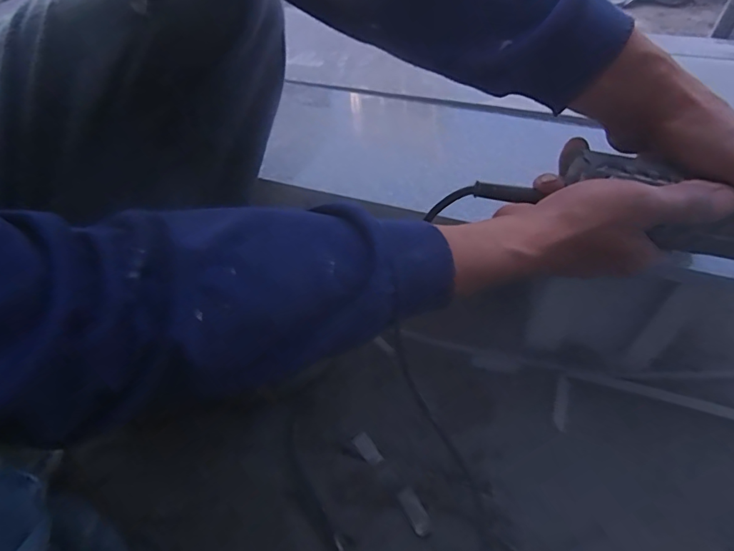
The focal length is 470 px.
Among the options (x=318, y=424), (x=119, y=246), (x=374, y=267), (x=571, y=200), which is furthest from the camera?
(x=318, y=424)

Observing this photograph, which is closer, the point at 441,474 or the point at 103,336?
the point at 103,336

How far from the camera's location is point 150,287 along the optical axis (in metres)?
0.22

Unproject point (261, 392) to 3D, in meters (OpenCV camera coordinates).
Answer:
(-0.126, 0.139, 0.557)

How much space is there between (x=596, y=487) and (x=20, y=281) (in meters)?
0.53

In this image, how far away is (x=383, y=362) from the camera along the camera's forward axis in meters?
0.60

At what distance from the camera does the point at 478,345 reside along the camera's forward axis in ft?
1.93

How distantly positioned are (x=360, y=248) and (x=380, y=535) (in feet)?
1.16

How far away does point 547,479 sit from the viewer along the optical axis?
0.49m

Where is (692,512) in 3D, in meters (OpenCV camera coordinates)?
(0.326, 0.237, 0.466)

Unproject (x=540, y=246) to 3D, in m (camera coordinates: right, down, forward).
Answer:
(0.105, -0.018, 0.283)

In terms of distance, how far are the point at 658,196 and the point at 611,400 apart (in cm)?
32.3

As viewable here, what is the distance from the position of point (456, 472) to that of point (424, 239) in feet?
1.09

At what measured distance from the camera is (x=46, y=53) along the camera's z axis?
35.0 centimetres

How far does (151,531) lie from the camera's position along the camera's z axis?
0.45 m

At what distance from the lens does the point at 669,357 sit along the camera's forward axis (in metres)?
0.56

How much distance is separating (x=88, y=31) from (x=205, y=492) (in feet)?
1.44

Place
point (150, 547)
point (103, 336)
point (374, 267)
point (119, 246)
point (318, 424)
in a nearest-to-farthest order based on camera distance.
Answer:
1. point (103, 336)
2. point (119, 246)
3. point (374, 267)
4. point (150, 547)
5. point (318, 424)

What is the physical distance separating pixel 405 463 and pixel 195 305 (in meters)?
0.37

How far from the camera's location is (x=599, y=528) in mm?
469

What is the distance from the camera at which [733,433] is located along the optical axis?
504 millimetres

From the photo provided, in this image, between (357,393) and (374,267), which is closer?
(374,267)
